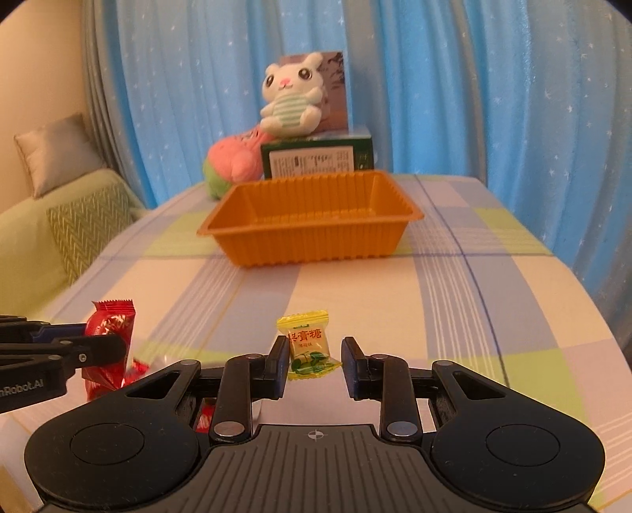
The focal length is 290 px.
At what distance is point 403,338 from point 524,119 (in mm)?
747

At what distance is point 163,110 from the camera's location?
102.9 centimetres

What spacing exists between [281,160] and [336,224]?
254 mm

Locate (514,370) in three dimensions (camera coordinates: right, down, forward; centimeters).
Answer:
(18.1, 8.9, 21.5)

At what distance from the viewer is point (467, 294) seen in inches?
12.19

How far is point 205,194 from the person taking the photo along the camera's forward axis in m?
0.703

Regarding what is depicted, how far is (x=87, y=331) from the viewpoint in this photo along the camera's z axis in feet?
0.508

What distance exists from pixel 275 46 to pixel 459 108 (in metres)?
0.581

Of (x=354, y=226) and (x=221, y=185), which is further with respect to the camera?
(x=221, y=185)

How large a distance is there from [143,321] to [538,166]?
0.942 metres

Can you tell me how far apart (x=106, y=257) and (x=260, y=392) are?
0.558m

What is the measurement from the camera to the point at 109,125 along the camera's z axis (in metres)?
1.121

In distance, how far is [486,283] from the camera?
32.1cm

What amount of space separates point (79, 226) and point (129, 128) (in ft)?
1.861

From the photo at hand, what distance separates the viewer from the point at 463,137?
2.145ft

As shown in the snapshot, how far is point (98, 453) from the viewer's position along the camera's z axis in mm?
39

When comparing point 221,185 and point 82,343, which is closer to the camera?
point 82,343

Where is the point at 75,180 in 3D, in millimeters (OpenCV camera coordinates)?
(-1170, -452, 1031)

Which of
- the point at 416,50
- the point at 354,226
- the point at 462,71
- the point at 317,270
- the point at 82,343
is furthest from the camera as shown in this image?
the point at 416,50

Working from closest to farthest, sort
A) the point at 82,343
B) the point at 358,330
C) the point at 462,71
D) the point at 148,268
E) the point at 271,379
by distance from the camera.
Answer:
the point at 271,379, the point at 82,343, the point at 358,330, the point at 148,268, the point at 462,71

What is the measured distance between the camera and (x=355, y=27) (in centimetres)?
54.5

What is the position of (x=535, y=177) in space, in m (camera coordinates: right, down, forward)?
(0.615, -0.268, 0.626)
